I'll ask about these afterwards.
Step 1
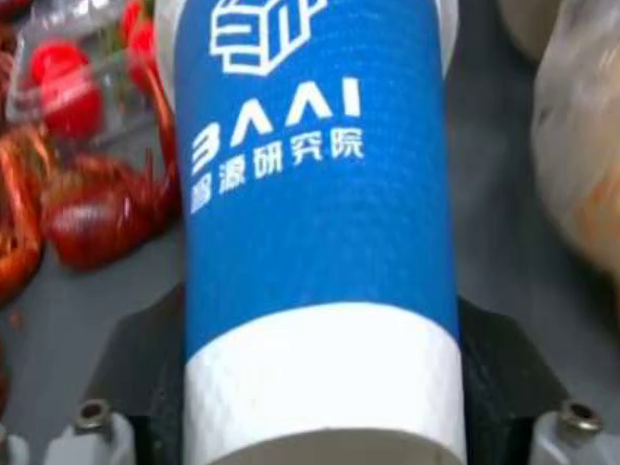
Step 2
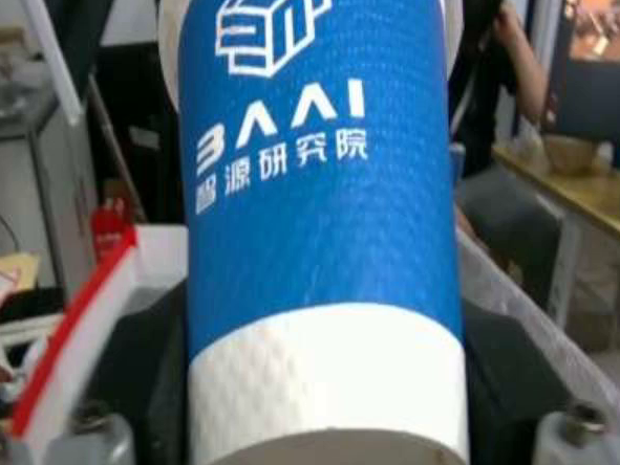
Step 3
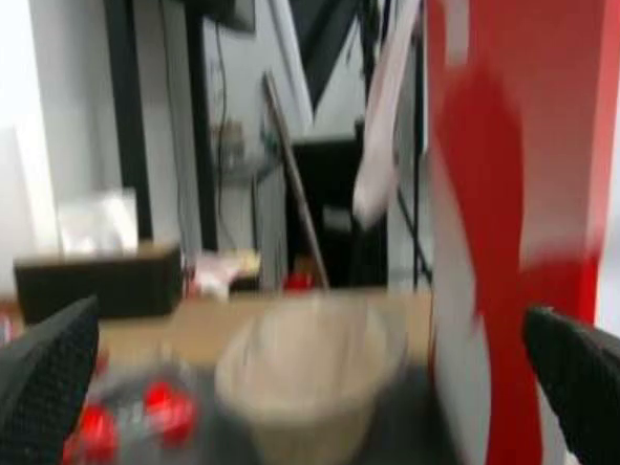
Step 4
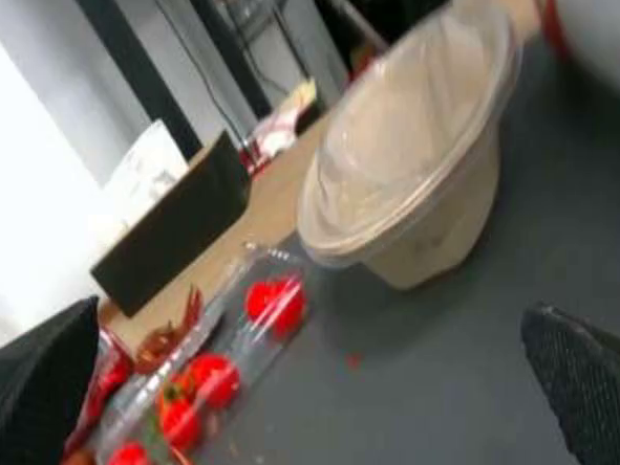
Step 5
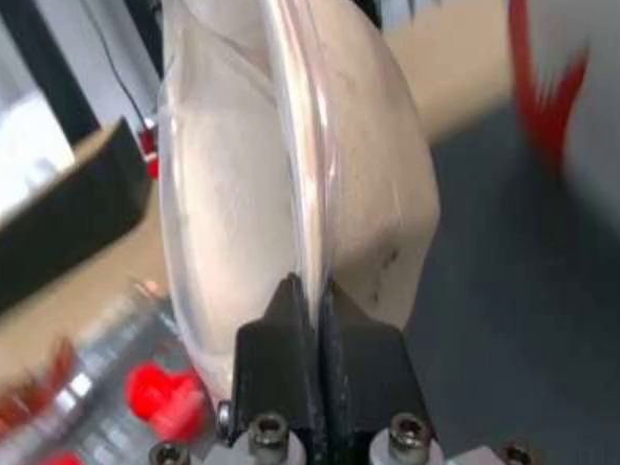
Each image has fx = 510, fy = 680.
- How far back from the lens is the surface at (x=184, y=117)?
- 195 mm
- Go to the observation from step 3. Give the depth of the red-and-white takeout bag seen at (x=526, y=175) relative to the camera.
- 237 mm
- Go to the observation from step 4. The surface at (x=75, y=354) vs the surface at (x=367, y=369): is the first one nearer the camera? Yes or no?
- Yes
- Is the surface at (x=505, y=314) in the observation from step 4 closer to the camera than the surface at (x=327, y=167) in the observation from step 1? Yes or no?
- No
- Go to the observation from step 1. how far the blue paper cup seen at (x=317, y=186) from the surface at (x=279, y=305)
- 17 mm
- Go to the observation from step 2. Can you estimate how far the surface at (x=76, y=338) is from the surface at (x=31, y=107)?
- 1575 mm
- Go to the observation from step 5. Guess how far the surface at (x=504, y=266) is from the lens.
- 276 mm
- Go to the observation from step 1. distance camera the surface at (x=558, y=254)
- 166 mm
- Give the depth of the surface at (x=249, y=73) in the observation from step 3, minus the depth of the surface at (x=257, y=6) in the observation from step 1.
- 2619 mm
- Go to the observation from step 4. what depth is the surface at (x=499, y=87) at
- 274 mm
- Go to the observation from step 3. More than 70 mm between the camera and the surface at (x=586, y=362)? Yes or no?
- Yes
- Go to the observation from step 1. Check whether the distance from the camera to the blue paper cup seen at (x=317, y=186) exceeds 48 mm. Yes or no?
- Yes
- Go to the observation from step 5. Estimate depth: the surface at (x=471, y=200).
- 330 mm
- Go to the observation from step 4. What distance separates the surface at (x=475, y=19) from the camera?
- 348 mm
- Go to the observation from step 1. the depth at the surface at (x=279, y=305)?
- 82 mm
